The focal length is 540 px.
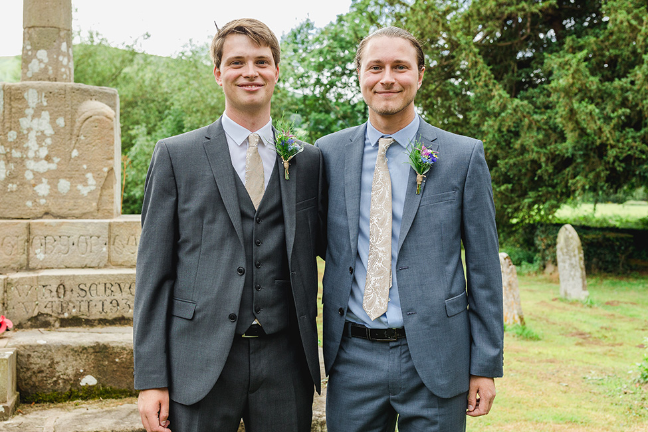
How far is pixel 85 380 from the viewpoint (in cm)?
382

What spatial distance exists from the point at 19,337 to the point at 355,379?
9.42ft

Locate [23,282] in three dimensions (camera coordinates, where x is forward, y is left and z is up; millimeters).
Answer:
(4289, 2397, -533)

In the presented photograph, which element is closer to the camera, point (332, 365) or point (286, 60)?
point (332, 365)

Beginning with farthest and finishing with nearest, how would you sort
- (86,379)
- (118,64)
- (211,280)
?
(118,64)
(86,379)
(211,280)

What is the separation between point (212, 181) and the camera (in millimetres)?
2326

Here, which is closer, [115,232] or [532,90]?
[115,232]

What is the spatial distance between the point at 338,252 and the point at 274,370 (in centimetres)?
59

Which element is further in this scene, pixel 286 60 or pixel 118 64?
pixel 118 64

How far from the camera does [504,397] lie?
214 inches

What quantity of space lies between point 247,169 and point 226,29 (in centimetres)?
63

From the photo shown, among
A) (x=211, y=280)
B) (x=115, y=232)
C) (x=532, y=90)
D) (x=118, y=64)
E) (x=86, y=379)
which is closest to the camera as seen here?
(x=211, y=280)

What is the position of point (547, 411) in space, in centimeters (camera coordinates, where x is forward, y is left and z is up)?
(505, -211, -183)

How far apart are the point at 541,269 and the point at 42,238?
12.5m

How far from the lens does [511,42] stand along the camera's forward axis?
1327 centimetres

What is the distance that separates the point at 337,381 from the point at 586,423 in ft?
11.2

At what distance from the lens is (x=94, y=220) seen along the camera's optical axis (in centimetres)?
468

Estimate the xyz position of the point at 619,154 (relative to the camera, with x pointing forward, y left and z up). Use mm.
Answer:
(11445, -6282, 1309)

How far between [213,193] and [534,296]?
10.3 meters

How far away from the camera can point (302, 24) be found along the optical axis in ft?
51.6

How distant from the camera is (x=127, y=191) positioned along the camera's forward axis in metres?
21.1

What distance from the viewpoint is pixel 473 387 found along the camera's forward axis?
237 cm

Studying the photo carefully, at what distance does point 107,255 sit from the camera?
4.61 meters
